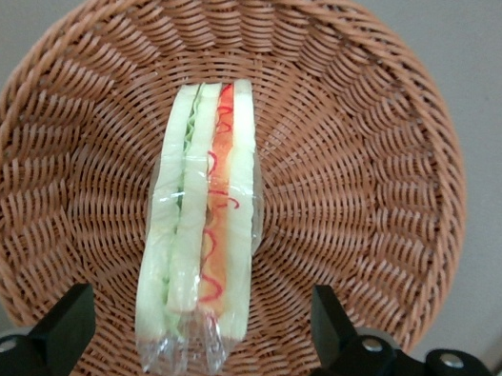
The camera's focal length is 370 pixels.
(1) how far forward must the claw go to be level with the basket seen at (363,177)
Use metres.
Solution: About 0.101 metres along the axis.
(2) If we only count the gripper's forward direction, how far is the wrapped sandwich seen at (200,234) from the fingertips? Use metres.
Solution: About 0.008 metres, forward only.
(3) Is the basket seen at (363,177) left or right of the robot hand?
Solution: I'm going with right.
(4) Does the ray from the fingers go within 0.05 metres of the wrapped sandwich seen at (200,234)? Reply YES or NO.
Solution: YES.
(5) I'd like to know the vertical offset, gripper frame, from my fingers' line to the basket seen at (363,177). Use metres.
Solution: 0.033 metres up relative to the gripper axis.
